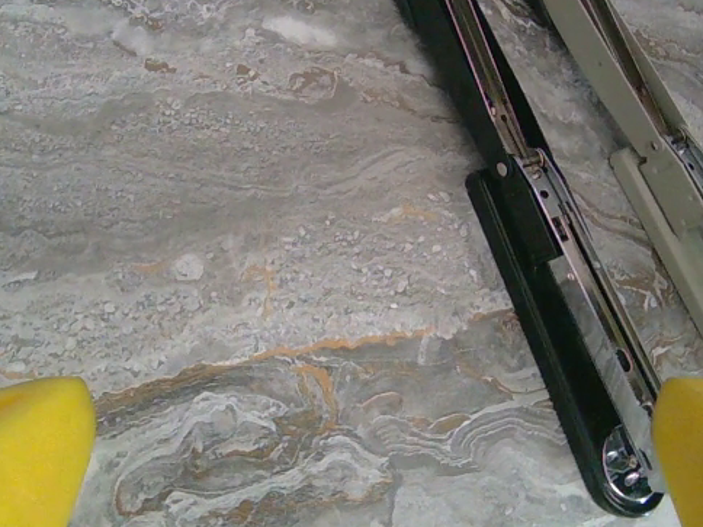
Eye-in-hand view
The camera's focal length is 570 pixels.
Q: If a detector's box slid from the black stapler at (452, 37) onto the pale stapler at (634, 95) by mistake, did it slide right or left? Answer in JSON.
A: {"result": "right"}
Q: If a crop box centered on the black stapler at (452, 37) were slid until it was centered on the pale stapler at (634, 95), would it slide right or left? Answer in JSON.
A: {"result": "right"}
